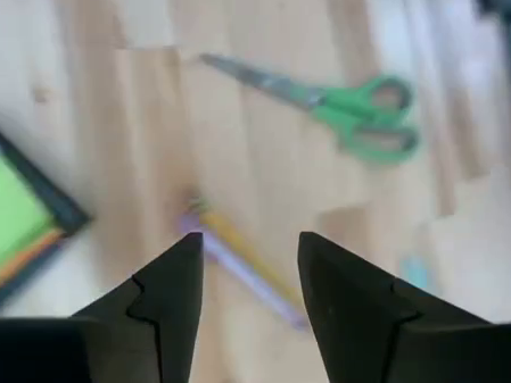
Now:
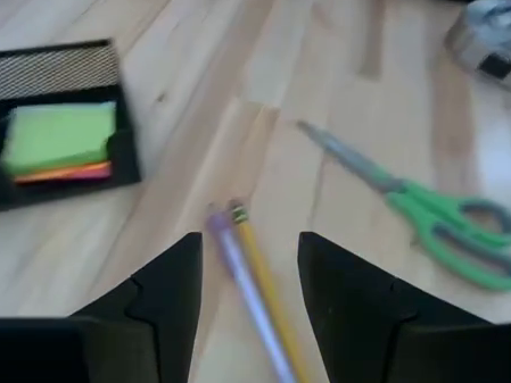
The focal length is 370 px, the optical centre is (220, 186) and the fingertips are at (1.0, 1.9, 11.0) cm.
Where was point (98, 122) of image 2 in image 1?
out of view
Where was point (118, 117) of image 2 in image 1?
[15, 160]
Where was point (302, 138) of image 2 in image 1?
[211, 72]
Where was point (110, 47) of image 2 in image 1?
out of view
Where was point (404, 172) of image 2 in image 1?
[316, 73]
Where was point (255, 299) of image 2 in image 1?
[247, 272]
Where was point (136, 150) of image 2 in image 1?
[63, 191]
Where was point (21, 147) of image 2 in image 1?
out of view
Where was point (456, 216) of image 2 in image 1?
[367, 106]
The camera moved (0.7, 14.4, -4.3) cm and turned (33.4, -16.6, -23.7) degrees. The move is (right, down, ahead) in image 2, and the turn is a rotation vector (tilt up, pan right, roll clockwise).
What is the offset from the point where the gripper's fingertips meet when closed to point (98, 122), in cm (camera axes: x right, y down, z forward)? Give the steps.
In image 1: out of view, so can't triangulate
Depth by eye ≈ 29.0 cm
Right of the camera = (x - centre x) · depth / focal length = (98 - 220) · 29.0 / 370 = -9.6 cm
Down from the camera = (y - centre y) · depth / focal length = (122 - 186) · 29.0 / 370 = -5.0 cm
Offset = (right, down, depth) - fingertips = (-9.6, -5.0, 29.0) - (1.0, 1.9, 11.0) = (-10.6, -6.9, 18.0) cm
Between the fingers? no
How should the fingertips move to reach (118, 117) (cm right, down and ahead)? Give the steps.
In image 1: (15, 160)
Lens distortion: small
With the camera's turn undone = (15, 160) rotated by (-33.4, 16.6, 23.7) degrees = (111, 317)
Parallax in y = 317 - 117 = 200 px
Pixels from centre = 317 - 186 = 131 px
Depth = (focal length · move down - pixels from centre · move ahead) / parallax = (370 · 14.4 - 131 · (-4.3)) / 200 = (5328 - (-563.3)) / 200 = 5891.3 / 200 = 29.5 cm
Right of the camera = (x - centre x) · depth / focal length = (118 - 220) · 29.5 / 370 = -8.1 cm
Down from the camera = (y - centre y) · depth / focal length = (117 - 186) · 29.5 / 370 = -5.5 cm
Offset = (right, down, depth) - fingertips = (-8.1, -5.5, 29.5) - (1.0, 1.9, 11.0) = (-9.1, -7.4, 18.5) cm
Between the fingers? no
